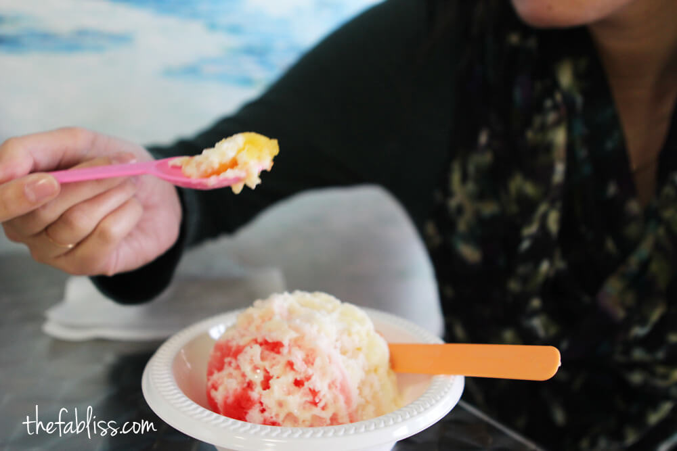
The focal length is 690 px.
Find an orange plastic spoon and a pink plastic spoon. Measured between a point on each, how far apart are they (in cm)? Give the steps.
Orange plastic spoon: at (476, 360), depth ≈ 29.0 cm
Pink plastic spoon: at (145, 169), depth ≈ 31.4 cm
Offset in the image plane ≈ 16.8 cm
Depth offset = 31.4 − 29.0 = 2.4 cm
Total distance = √(offset in the image plane² + depth offset²) = √(16.8² + 2.4²) = 17.0 cm
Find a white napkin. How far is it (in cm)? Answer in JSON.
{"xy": [158, 311], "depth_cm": 48.0}
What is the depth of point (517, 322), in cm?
51.2
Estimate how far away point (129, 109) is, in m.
0.630
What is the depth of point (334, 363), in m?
0.287
